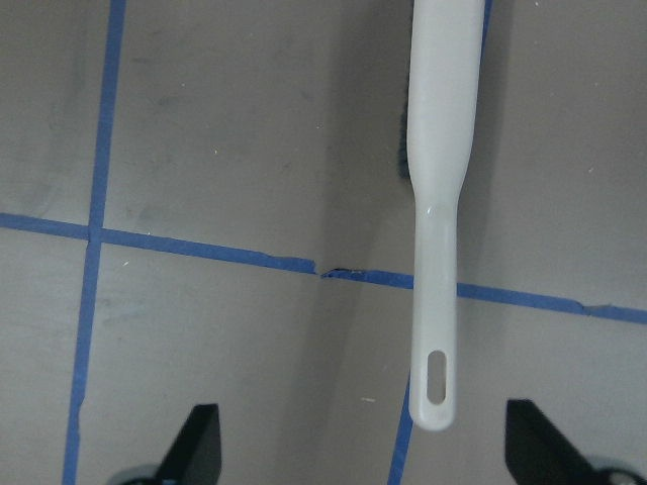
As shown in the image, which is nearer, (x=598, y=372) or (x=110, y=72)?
(x=110, y=72)

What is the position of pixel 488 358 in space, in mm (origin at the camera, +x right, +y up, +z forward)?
(115, -86, 337)

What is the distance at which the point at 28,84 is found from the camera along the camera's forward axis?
31.0cm

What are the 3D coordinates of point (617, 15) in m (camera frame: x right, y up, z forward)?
(0.190, 0.148, 0.307)

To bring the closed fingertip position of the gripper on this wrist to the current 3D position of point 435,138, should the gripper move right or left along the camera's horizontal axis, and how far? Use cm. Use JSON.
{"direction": "right", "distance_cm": 4.9}

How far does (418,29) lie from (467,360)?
0.735ft

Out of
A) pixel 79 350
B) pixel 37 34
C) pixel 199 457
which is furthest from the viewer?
pixel 79 350

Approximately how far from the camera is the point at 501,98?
0.313 metres

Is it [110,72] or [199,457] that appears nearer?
[199,457]

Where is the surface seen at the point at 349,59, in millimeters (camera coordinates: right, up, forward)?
(13, 119, 309)

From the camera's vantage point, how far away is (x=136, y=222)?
0.322m

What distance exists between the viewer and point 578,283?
330mm

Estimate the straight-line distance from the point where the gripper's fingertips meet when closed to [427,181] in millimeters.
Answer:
148

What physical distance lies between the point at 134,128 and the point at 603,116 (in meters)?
0.316

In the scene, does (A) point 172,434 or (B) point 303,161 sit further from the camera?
(A) point 172,434

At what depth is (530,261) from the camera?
12.91 inches

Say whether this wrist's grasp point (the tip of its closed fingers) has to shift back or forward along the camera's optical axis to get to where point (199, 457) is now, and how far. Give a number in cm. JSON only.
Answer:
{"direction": "back", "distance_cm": 3.8}

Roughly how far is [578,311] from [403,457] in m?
0.166

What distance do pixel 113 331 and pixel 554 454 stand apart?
0.991ft

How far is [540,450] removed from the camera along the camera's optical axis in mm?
122

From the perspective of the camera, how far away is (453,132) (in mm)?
262

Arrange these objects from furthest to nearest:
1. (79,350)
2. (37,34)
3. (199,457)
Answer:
(79,350), (37,34), (199,457)

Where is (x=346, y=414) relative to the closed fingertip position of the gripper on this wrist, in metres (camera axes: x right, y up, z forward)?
(0.001, -0.068, 0.182)

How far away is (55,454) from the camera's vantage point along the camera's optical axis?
0.344 metres

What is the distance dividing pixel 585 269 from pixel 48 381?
39.3 centimetres

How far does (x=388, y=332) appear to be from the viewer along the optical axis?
1.096 ft

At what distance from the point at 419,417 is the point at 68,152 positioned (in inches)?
11.05
